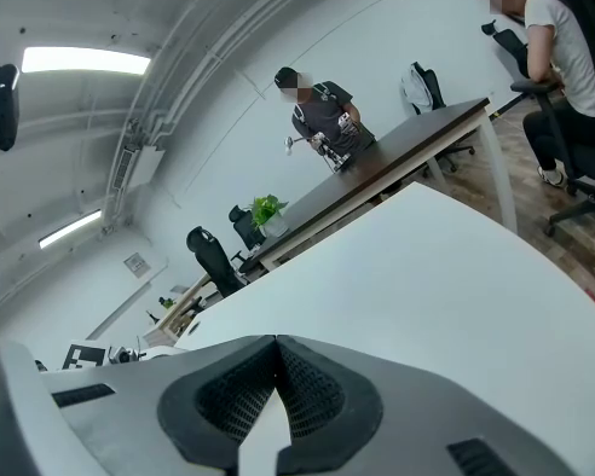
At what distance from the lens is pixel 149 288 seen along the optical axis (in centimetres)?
358.1

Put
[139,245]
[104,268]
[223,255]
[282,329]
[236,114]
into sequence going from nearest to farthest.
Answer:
[282,329]
[223,255]
[236,114]
[104,268]
[139,245]

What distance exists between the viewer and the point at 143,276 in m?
3.564

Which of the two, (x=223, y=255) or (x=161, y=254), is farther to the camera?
(x=161, y=254)

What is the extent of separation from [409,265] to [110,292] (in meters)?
5.089

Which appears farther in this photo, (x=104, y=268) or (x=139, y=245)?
(x=139, y=245)

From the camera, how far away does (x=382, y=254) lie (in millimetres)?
257

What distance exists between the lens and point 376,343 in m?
0.153

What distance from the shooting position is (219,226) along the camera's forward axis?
3.349 meters

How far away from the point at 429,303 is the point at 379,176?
23.50 inches

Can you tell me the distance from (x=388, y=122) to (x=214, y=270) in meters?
2.579

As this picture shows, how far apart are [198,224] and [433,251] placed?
3.910m

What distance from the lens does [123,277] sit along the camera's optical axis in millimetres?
3146

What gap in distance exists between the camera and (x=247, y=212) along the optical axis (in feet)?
8.365

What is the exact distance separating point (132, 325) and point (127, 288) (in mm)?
898

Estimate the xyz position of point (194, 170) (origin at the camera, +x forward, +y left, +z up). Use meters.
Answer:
(2.900, 1.834, 1.246)

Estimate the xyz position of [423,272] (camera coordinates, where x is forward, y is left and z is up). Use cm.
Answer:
(18.0, -13.9, -3.5)

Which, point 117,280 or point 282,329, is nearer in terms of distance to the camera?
point 282,329

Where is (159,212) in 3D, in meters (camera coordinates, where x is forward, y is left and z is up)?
(3.523, 3.178, 0.653)

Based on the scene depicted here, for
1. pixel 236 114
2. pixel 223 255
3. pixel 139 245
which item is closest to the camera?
pixel 223 255

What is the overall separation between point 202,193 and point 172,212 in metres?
1.051

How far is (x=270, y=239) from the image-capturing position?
0.970m

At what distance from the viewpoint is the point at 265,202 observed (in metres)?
0.834
